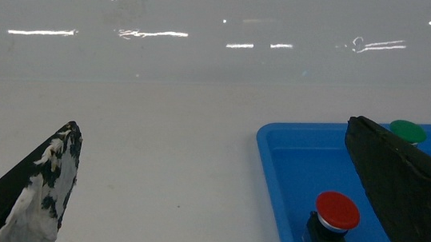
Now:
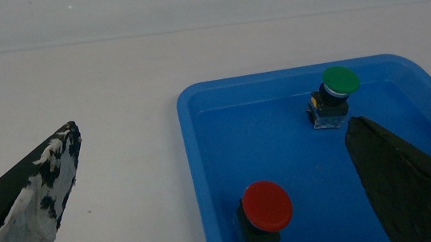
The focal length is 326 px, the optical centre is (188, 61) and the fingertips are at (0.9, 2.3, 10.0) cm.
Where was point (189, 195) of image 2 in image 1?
[264, 209]
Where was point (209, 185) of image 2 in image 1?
[284, 201]
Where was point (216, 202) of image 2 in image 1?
[289, 217]
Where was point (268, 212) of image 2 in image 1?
[338, 214]
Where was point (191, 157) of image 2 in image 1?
[268, 177]
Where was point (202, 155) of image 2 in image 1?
[277, 179]
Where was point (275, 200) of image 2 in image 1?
[344, 206]
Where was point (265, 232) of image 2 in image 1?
[335, 232]
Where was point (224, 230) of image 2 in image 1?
[294, 240]
